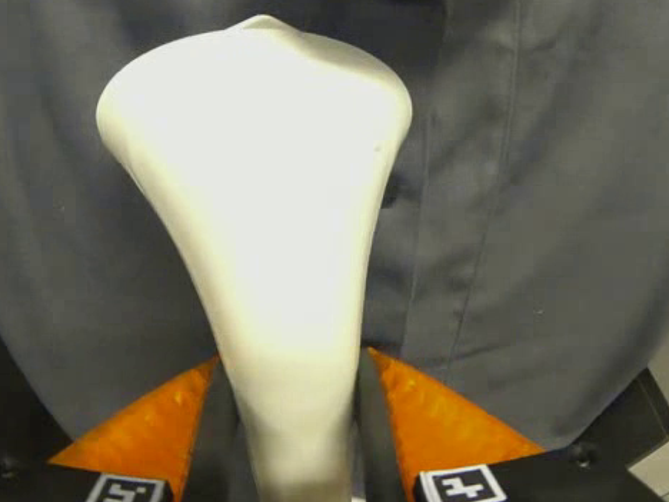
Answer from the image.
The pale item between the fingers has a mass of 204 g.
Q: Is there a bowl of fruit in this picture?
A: No, there is no bowl of fruit in view.
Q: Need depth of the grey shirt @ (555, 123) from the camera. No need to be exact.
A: The grey shirt @ (555, 123) sits about 18 centimeters away.
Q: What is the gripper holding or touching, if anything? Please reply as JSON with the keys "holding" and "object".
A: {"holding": true, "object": "smooth white object with a flared top"}
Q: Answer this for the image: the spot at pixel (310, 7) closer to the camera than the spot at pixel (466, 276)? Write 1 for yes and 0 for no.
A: 1
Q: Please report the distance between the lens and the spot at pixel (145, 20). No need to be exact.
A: I'd estimate 14 centimeters.
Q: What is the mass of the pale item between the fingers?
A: Its mass is 204 g.
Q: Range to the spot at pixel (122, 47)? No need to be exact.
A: It's 15 centimeters away.
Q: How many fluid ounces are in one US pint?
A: One US pint contains 16 US fluid ounces.
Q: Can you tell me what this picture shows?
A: A smooth, pale object with a wide, flared top and a narrower lower part sits between two orange-and-black gripper fingers, in front of dark grey fabric.
